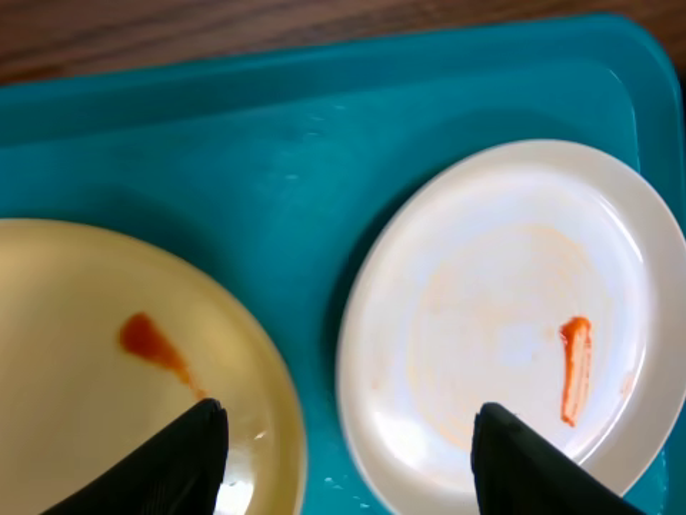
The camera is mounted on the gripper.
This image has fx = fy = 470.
Work out how far the surface at [409, 97] is from the camera's viewpoint. Report lengths in mm. -> 202 millimeters
Next: the surface at [55, 376] or the white plate located at [508, 316], which is closer to the camera? -> the surface at [55, 376]
How far is the yellow plate located at [35, 359] from me, looking through this camera? Report lengths in mm. -> 172 millimeters
Depth reading at the tray located at [306, 158]? Report lengths in mm. -> 194 millimeters
Where along the depth axis is the surface at [43, 123], counting from the camera? Report lengths in mm. -> 163 millimeters
Guess how far the surface at [13, 388] is from the lens. Report lengths in mm. -> 171 millimeters
Work out how far the white plate located at [508, 316] is from the yellow plate located at [35, 359]. Report lengths in mm. -> 199 millimeters
